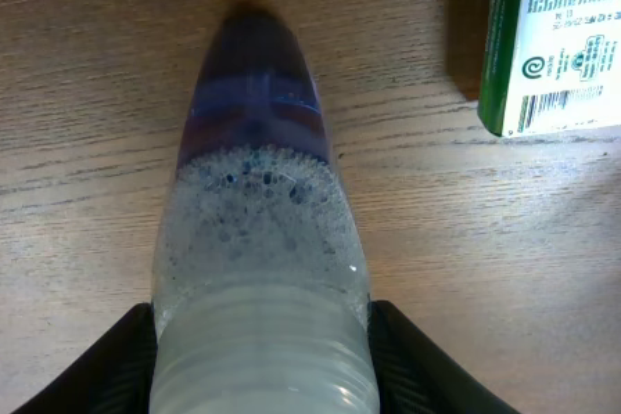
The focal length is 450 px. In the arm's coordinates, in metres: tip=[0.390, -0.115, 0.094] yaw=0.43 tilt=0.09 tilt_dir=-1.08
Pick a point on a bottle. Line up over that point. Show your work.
Bottle: pixel (259, 222)
Going straight down, the gripper lands at: (264, 116)
Error right in the image ≈ -0.001 m
Error up in the image ≈ 0.027 m (measured parallel to the ground, though from here the point appears below the landing spot)
Image right, in the arm's axes = (cos(yaw), sin(yaw)) = (cos(0.43), sin(0.43)) = (0.909, 0.417)
Image up, in the arm's axes = (-sin(yaw), cos(yaw)) = (-0.417, 0.909)
Move = error right × image right + error up × image up = -0.001 × (0.909, 0.417) + 0.027 × (-0.417, 0.909) = (-0.012, 0.024) m
New position = tip + move = (0.390, -0.115) + (-0.012, 0.024) = (0.378, -0.091) m
Length of the move = √((-0.012)² + 0.024²) = 0.027 m
Lined up before moving (within 0.02 m)? 0.027 ≥ 0.02, so no
